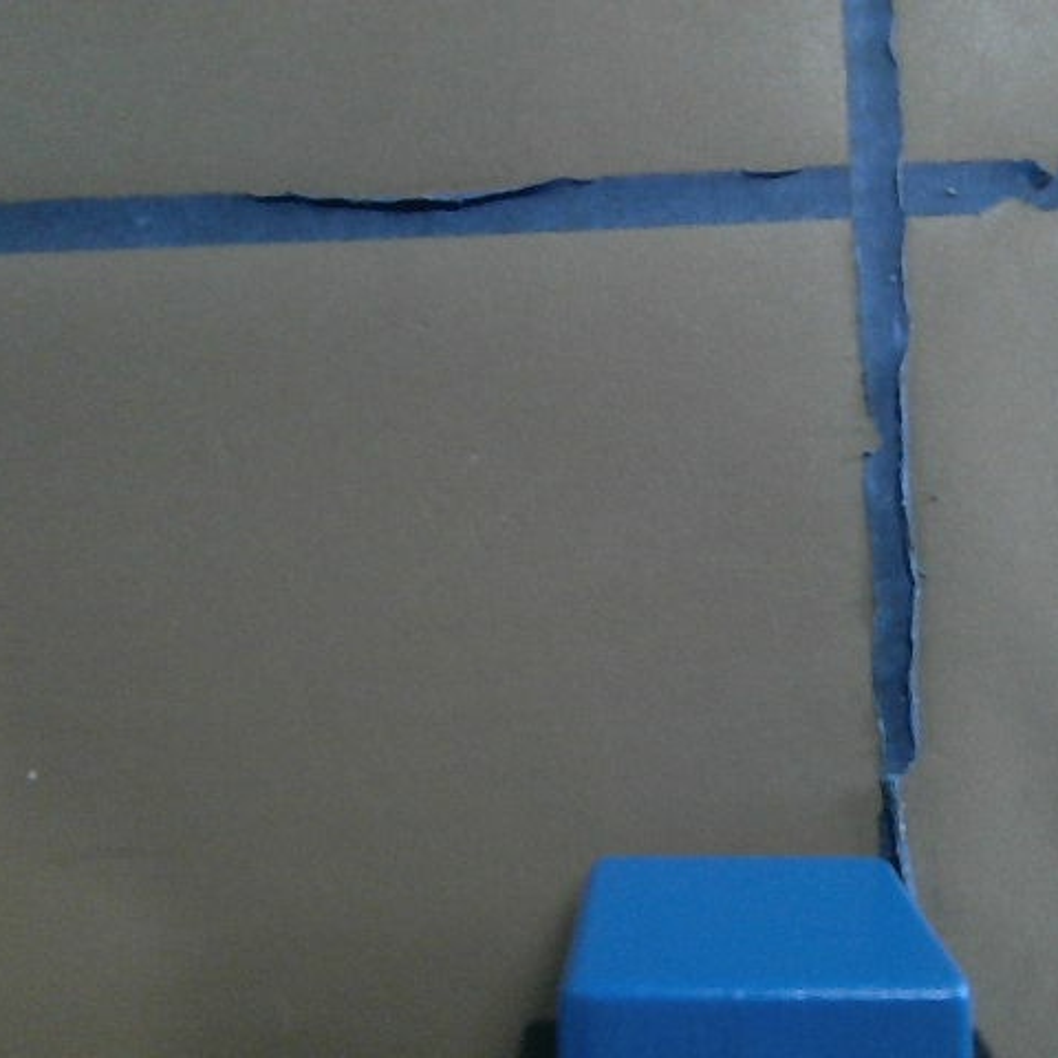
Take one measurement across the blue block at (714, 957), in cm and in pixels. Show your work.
Real span ≈ 4.9 cm
Endpoints: (571, 957), (948, 957)
Span in the image = 948 - 571 = 377 px
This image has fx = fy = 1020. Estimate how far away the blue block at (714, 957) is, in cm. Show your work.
Depth = focal length * real span / span in the image = 1020 * 4.9 / 377 = 13.3 cm
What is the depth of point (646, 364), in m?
0.184
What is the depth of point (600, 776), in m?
0.180
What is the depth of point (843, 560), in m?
0.181
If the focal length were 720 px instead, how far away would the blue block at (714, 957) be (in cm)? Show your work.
Depth = focal length * real span / span in the image = 720 * 4.9 / 377 = 9.4 cm
